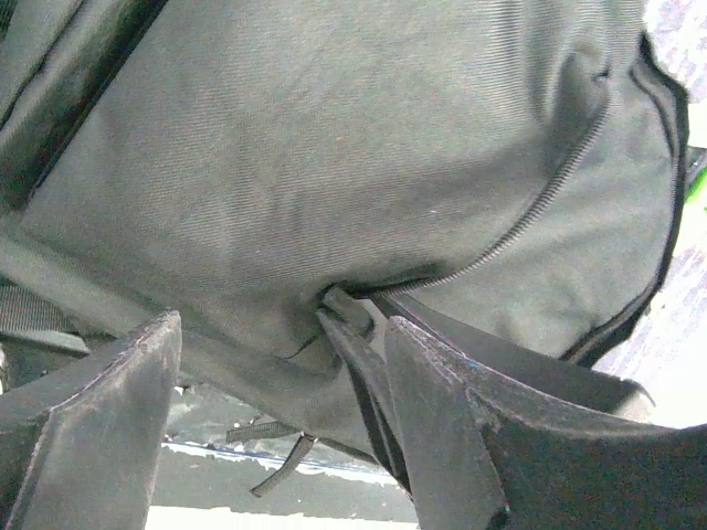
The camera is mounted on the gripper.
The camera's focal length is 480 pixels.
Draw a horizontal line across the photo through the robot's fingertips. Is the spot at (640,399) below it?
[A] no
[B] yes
B
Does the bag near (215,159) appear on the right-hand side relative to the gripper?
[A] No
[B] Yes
A
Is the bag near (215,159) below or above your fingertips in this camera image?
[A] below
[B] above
B
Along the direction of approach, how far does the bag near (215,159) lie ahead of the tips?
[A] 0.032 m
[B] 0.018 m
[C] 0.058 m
C
